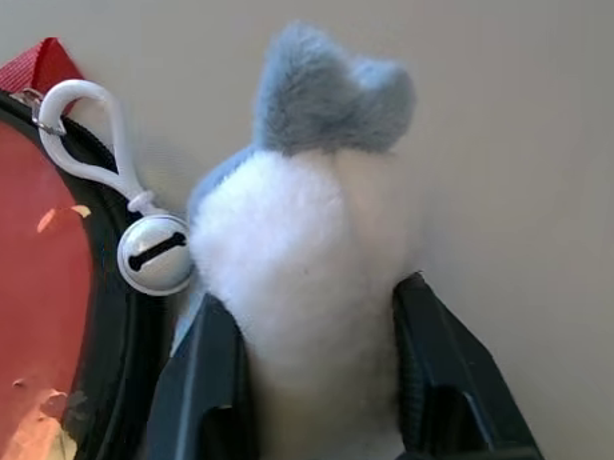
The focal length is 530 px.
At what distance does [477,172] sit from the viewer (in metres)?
0.18

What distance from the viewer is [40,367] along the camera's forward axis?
15.5cm

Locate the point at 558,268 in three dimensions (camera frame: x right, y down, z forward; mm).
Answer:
(85, 13, 176)

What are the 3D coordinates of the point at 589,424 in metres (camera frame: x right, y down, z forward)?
(0.089, 0.062, 0.162)

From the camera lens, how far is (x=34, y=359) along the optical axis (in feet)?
0.51

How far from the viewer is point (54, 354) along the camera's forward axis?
156 mm

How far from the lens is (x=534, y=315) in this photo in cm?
17.1

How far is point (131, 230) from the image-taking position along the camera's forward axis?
0.16m

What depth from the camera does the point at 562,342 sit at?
0.555ft

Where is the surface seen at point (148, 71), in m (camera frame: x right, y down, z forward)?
(-0.059, -0.059, 0.198)

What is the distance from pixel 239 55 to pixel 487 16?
0.10m

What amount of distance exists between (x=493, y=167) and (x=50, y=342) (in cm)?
15.6

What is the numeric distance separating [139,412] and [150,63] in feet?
0.41

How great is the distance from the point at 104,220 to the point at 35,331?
3.9 centimetres

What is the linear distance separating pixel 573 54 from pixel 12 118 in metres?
0.21

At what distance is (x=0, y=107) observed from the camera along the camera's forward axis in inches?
7.09

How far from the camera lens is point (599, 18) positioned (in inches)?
8.28

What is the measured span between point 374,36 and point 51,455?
0.17 meters
